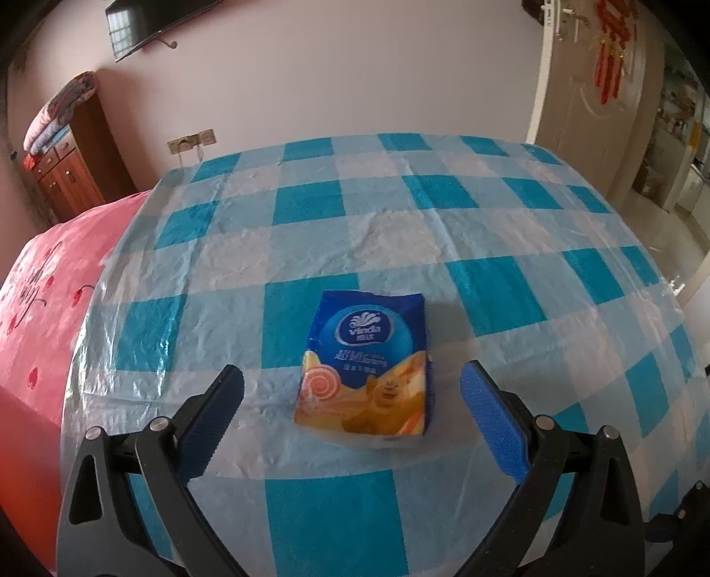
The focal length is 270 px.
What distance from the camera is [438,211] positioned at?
20.0 cm

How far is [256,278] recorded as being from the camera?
0.16 m

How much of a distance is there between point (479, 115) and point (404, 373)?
142.6 centimetres

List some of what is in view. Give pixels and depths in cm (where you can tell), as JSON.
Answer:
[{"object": "door", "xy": [594, 111]}, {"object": "checked tablecloth", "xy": [444, 230], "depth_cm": 18.6}, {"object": "wooden cabinet", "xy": [66, 164]}]

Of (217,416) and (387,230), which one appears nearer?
(217,416)

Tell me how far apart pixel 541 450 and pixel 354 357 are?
0.08 metres

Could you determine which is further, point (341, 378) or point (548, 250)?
point (548, 250)

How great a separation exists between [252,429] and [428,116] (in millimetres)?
1392

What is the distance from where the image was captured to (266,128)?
116.8 cm

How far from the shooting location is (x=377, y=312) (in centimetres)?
12.9

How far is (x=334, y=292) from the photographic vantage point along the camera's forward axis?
143 millimetres

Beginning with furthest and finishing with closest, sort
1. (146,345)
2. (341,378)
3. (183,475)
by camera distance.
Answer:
(146,345), (341,378), (183,475)

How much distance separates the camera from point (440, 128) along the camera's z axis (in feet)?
3.69

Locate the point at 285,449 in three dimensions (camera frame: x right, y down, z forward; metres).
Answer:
(-0.029, 0.071, 0.104)

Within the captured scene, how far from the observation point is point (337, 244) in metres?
0.18

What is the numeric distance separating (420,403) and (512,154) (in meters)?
0.34

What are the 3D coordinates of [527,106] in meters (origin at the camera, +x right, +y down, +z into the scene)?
(0.898, -0.932, 0.929)

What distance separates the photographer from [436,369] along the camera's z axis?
0.410ft
